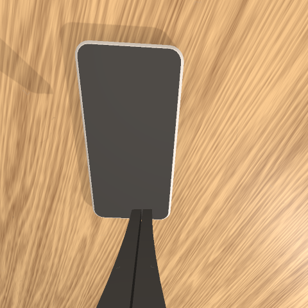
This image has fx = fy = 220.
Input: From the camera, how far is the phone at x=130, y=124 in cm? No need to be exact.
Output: approx. 16cm
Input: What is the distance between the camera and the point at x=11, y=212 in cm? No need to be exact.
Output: approx. 22cm
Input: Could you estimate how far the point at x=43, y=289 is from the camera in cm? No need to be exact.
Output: approx. 27cm
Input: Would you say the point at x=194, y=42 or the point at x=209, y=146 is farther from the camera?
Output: the point at x=209, y=146
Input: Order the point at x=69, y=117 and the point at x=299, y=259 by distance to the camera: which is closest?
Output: the point at x=69, y=117
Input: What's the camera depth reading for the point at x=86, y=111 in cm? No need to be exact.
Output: approx. 16cm
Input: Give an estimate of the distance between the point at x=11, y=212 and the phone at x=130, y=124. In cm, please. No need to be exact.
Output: approx. 15cm
